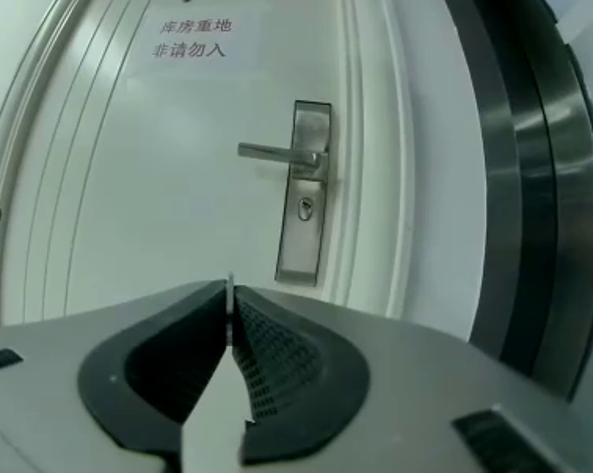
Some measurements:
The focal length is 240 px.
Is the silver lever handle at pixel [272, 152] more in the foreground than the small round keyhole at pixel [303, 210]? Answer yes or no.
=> Yes
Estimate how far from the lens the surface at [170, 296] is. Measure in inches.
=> That's 3.6 inches.
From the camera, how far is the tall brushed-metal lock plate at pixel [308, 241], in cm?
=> It's about 41.7 centimetres away.
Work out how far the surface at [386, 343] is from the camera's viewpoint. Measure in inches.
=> Its depth is about 2.9 inches.
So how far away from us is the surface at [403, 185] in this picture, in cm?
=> 38.1 centimetres.
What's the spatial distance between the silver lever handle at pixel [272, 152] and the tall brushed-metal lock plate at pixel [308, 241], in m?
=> approx 0.164 metres
